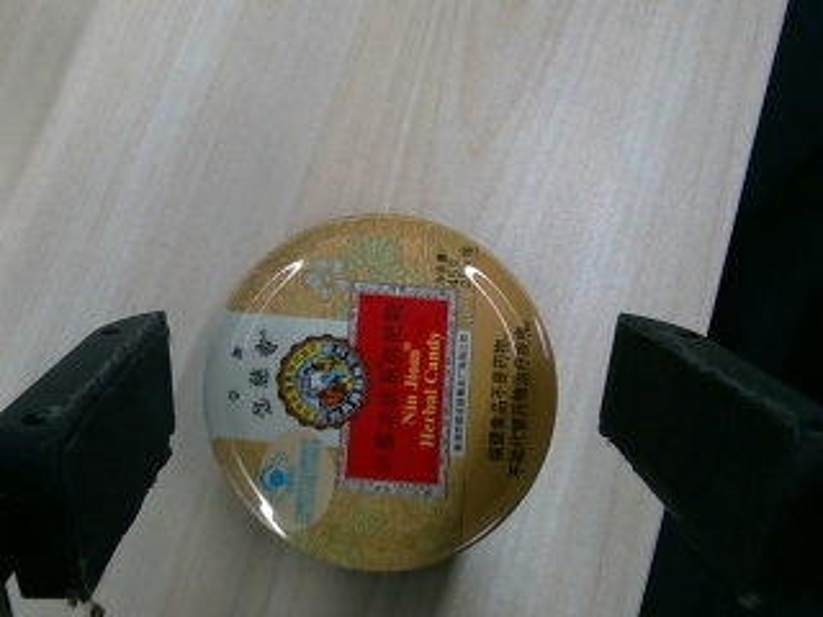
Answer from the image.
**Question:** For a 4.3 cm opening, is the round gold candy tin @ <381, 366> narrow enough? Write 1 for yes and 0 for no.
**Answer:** 0

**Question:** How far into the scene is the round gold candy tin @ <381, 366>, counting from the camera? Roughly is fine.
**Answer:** 11 cm

